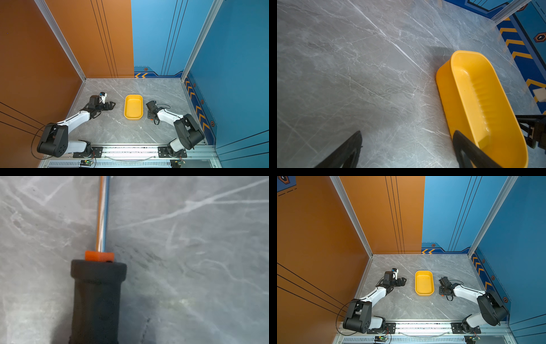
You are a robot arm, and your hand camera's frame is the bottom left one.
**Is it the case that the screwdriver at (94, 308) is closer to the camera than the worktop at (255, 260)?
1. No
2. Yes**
2. Yes

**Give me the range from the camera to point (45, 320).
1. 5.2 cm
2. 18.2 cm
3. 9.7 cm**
3. 9.7 cm

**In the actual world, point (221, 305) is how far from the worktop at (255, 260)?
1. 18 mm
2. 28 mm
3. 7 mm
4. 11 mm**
2. 28 mm

